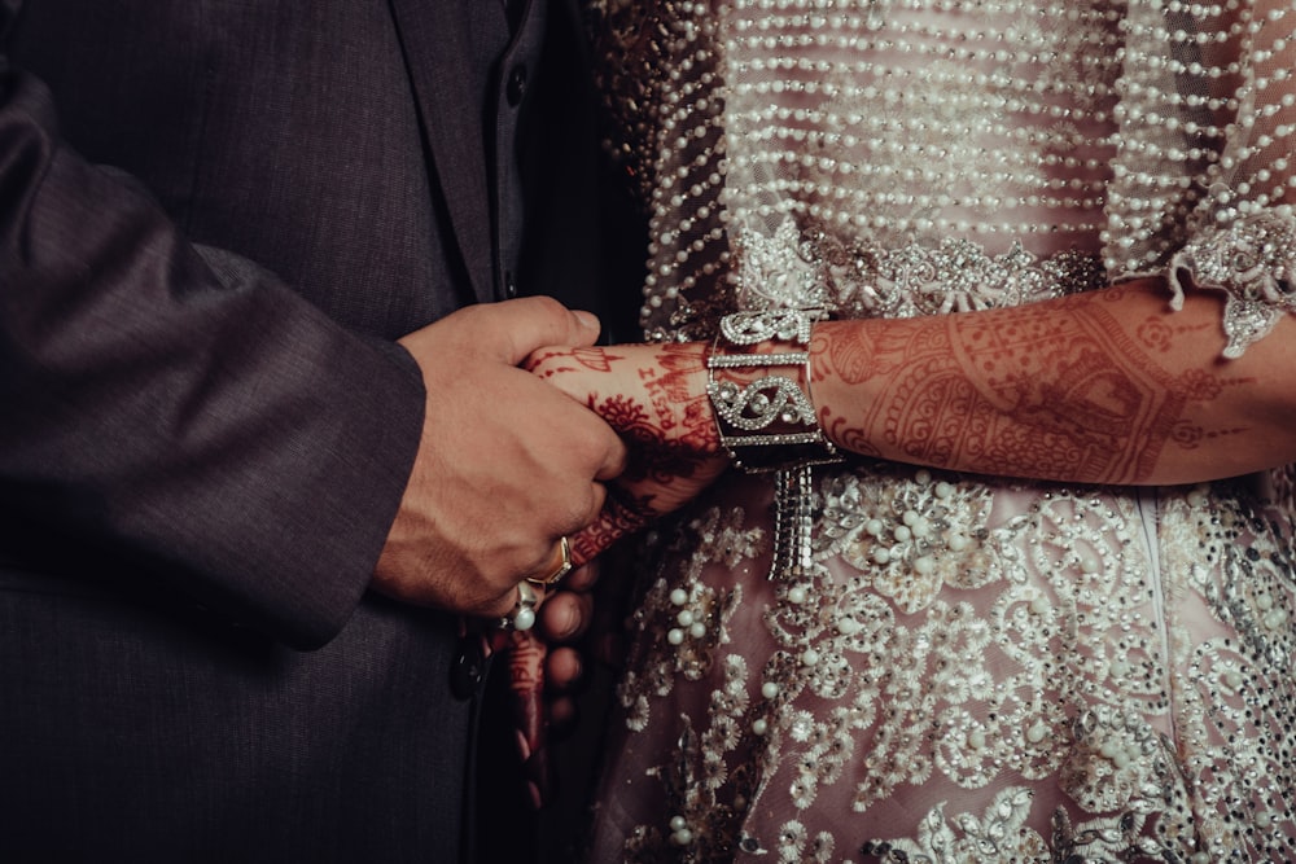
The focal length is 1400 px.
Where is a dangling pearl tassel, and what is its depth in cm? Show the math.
Pixel: (792, 522)
Edge pixels: (789, 580), (795, 465)
Size in the image = √((795 − 789)² + (580 − 465)²) = 115 px
True size ≈ 4.6 cm
Distance from the camera = focal length × true size ÷ size in the image = 1400 × 4.6 ÷ 115 = 56.0 cm
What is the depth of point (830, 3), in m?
0.560
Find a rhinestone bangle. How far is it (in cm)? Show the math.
Pixel: (767, 398)
Edge pixels: (753, 312), (778, 469)
Size in the image = √((778 − 753)² + (469 − 312)²) = 159 px
True size ≈ 6.3 cm
Distance from the camera = focal length × true size ÷ size in the image = 1400 × 6.3 ÷ 159 = 55.5 cm
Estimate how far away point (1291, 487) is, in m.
0.564
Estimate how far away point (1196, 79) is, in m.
0.516
